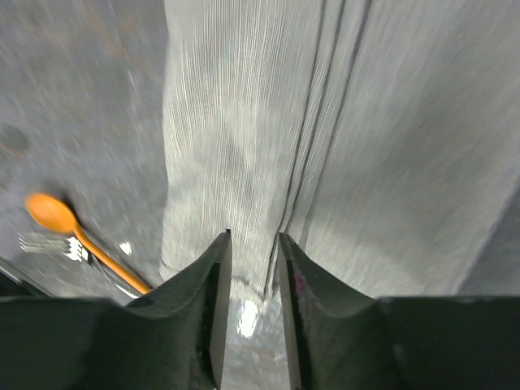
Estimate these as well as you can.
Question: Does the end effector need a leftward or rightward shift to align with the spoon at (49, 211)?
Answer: left

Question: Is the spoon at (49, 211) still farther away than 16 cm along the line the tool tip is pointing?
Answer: no

